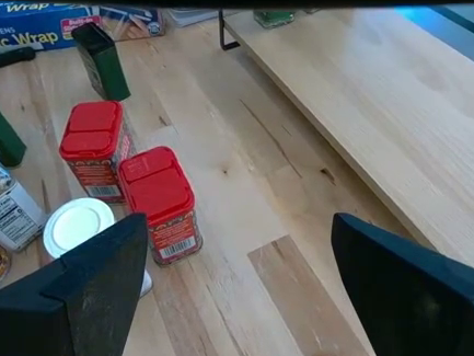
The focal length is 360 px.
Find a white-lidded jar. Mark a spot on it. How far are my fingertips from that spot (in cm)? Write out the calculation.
Where the fingertips would meet: at (243, 228), depth: about 10.9 cm
White-lidded jar: at (83, 218), depth: about 22.2 cm
Ahead = object depth - fingertip depth = 22.2 - 10.9 = 11.3 cm
Right of the fingertips: about -8.9 cm
Down from the fingertips: about 1.3 cm
Distance = sqrt(ahead^2 + right^2 + down^2) = sqrt(11.3^2 + (-8.9)^2 + 1.3^2) = 14.4 cm
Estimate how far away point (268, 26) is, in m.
0.44
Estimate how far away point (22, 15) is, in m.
0.48
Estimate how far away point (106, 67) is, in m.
0.40
